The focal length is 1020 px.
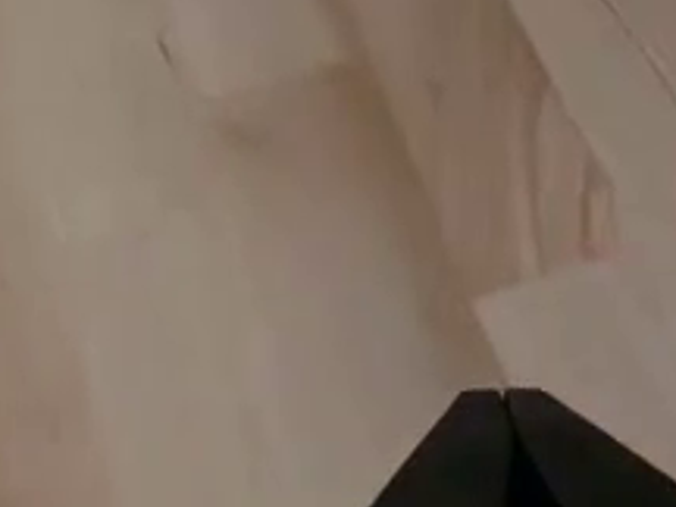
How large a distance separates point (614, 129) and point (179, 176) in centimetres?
11.8

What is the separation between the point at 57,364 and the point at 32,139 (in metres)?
0.065

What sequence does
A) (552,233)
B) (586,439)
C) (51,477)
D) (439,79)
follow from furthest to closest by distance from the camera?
(439,79), (552,233), (51,477), (586,439)

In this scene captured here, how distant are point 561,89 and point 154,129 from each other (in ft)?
0.367

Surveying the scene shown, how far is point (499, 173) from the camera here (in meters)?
0.267

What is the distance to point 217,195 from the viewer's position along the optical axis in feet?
0.873

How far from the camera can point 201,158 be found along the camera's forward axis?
0.271m

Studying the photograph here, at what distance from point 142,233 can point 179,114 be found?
37mm

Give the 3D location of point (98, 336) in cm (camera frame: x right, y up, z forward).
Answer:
(-5.7, -2.0, 24.9)

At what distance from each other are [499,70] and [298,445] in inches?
4.71

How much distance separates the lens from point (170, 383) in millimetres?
243

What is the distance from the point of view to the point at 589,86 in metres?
0.280

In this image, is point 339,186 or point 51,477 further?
point 339,186

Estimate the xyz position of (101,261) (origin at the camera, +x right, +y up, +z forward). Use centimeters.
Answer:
(-5.9, -0.2, 25.8)

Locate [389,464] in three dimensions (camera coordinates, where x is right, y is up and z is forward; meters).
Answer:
(0.012, -0.049, 0.233)

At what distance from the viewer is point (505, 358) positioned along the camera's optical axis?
0.244 meters

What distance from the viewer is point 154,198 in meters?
0.266

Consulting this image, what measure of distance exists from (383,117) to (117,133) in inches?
2.81

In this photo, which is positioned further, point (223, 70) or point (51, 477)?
point (223, 70)

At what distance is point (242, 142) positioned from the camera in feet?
0.896

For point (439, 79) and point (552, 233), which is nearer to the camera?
point (552, 233)

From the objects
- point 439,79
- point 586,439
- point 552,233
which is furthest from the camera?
point 439,79

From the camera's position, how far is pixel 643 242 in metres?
0.257
